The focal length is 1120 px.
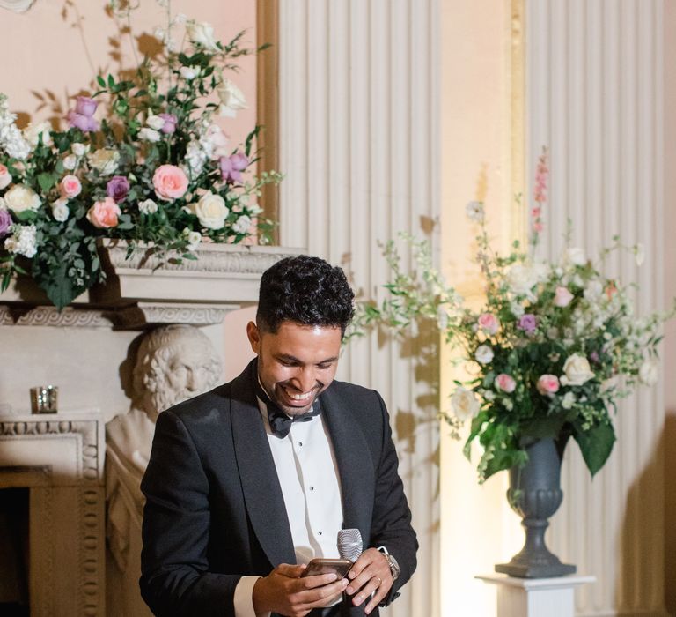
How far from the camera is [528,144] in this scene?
4.62 m

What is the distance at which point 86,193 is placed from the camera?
11.0ft

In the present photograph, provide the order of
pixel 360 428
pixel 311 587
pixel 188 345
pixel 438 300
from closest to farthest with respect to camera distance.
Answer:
1. pixel 311 587
2. pixel 360 428
3. pixel 188 345
4. pixel 438 300

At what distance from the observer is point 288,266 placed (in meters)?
2.14

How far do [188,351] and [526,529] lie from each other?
1.45 m

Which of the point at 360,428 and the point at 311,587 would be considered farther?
the point at 360,428

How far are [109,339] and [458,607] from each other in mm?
1839

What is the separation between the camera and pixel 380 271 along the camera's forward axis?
14.0 ft

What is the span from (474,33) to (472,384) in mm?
1555

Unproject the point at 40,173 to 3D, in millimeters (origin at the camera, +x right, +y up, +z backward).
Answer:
(-886, 403, -3352)

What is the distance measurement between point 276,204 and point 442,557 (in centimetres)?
155

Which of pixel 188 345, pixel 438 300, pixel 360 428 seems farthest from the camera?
pixel 438 300

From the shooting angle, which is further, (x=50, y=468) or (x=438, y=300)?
(x=438, y=300)

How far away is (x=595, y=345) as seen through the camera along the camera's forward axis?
388 cm

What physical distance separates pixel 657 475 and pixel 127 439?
7.64ft

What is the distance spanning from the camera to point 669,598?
4836 millimetres

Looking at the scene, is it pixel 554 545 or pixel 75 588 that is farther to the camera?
pixel 554 545

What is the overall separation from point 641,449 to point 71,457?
2434 mm

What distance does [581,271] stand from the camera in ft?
13.1

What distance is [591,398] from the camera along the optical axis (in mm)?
3865

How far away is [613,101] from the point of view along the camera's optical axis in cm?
477

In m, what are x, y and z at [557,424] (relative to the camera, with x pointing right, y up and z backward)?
(0.76, -0.40, -3.91)

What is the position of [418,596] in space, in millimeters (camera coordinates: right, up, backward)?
(302, -1077, -4211)
